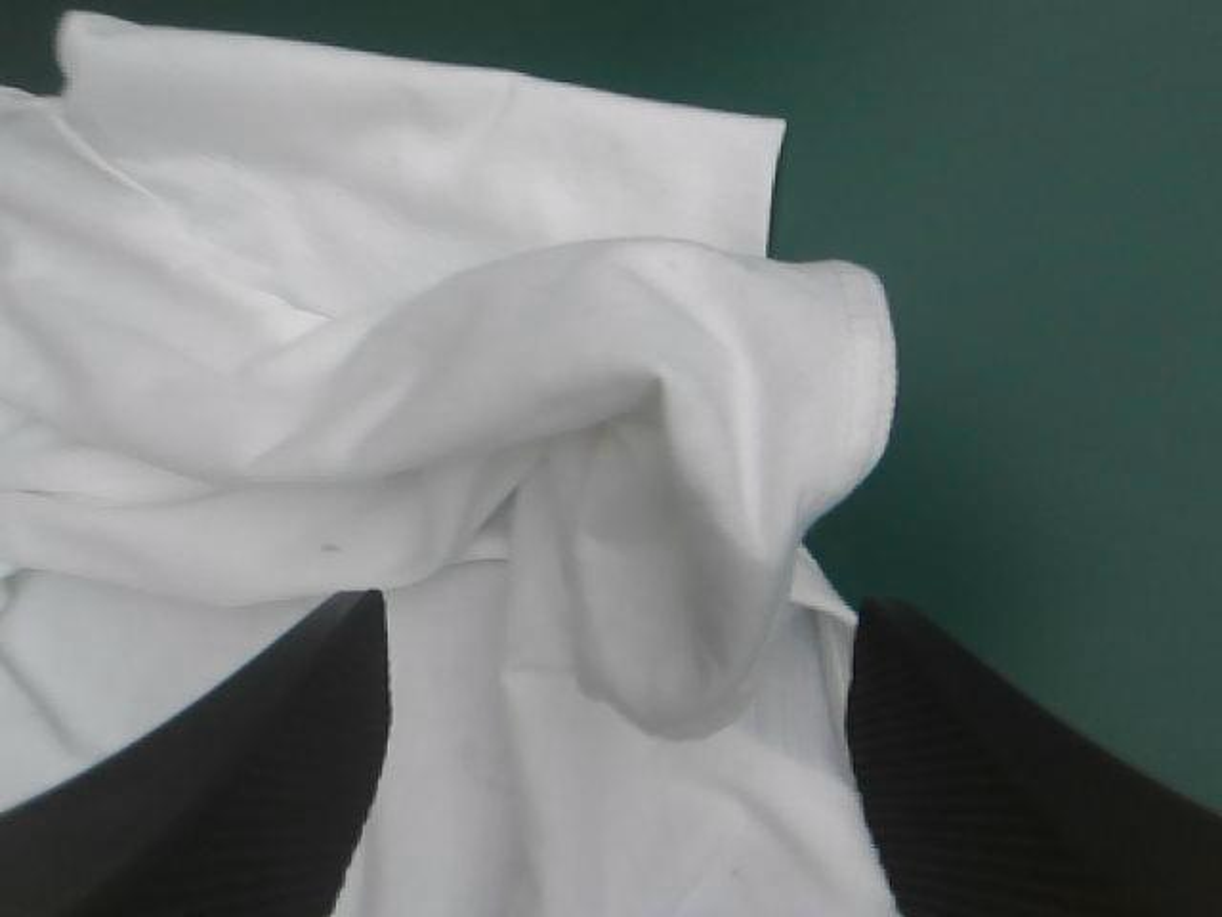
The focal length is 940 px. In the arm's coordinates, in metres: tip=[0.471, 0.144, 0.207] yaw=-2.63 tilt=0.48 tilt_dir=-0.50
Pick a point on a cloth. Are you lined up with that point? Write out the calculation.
Cloth: pixel (569, 495)
Spot straight below the gripper: (739, 561)
Error right in the picture ≈ -0.040 m
Error up in the picture ≈ 0.016 m
Picture right, in the arm's axes = (cos(yaw), sin(yaw)) = (cos(-2.63), sin(-2.63)) = (-0.872, -0.490)
Picture up, in the arm's axes = (-sin(yaw), cos(yaw)) = (0.490, -0.872)
Move = error right × picture right + error up × picture up = -0.040 × (-0.872, -0.490) + 0.016 × (0.490, -0.872) = (0.043, 0.006) m
New position = tip + move = (0.471, 0.144) + (0.043, 0.006) = (0.514, 0.150) m
Length of the move = √(0.043² + 0.006²) = 0.043 m
Lined up (within 0.02 m)? 0.043 ≥ 0.02, so no
